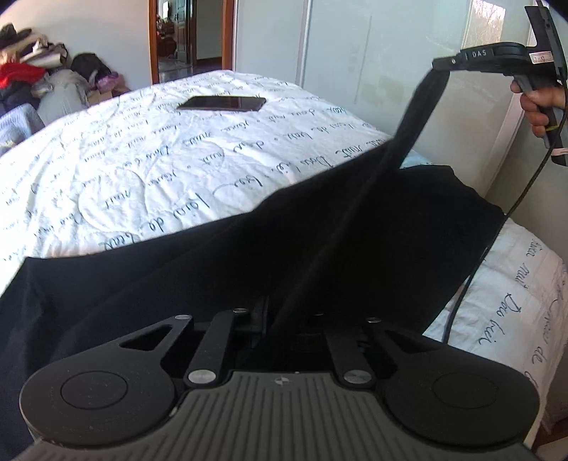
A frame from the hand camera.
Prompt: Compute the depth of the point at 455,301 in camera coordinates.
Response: It's about 0.182 meters away.

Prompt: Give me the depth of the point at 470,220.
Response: About 0.251 meters from the camera.

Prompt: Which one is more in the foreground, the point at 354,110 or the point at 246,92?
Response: The closer one is the point at 246,92.

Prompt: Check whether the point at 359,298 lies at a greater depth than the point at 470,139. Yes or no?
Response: no

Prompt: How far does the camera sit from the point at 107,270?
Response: Around 0.174 meters.

